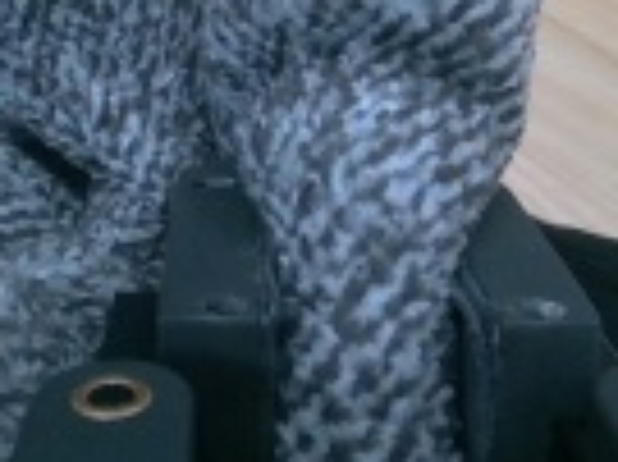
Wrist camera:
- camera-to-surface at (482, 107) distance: 9.2 cm
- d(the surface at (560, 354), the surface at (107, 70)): 5.3 cm
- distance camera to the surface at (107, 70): 10.0 cm
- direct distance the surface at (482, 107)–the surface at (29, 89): 4.6 cm
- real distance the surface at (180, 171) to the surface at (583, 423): 4.8 cm
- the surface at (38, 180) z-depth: 11.2 cm
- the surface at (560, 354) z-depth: 7.8 cm
